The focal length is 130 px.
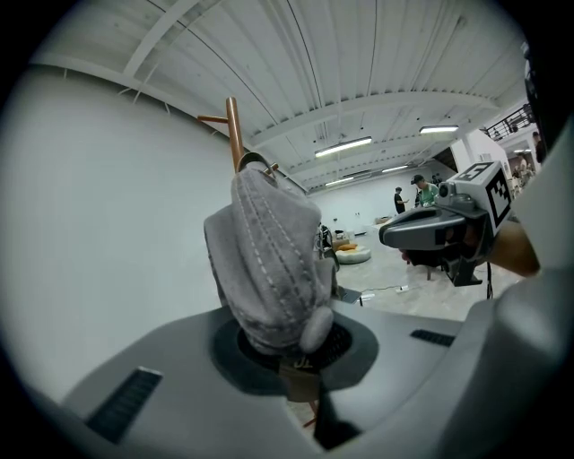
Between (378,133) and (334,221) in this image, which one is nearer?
(378,133)

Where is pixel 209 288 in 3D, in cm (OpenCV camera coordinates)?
(-64.1, 48.5, 97.7)

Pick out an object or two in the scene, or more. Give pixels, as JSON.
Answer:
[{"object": "grey cap", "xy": [270, 261]}]

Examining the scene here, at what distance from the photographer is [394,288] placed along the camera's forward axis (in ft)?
5.098

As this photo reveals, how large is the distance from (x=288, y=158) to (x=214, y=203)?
2.148 metres

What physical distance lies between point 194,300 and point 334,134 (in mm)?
3009

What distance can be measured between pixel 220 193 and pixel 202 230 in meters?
0.458

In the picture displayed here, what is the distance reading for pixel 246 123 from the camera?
141.1 cm

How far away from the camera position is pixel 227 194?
1.370 m

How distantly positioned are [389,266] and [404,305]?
4.036 feet

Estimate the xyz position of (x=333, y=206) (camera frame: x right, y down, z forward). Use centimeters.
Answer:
(182.0, -91.3, 515.3)

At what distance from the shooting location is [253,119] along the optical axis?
4.555ft

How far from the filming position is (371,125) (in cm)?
188.7

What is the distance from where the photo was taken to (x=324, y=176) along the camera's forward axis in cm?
431.4

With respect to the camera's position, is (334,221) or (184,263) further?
(334,221)

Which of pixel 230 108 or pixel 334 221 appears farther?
pixel 334 221

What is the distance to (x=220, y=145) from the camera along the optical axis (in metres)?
1.310

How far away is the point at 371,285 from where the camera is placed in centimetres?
185.9
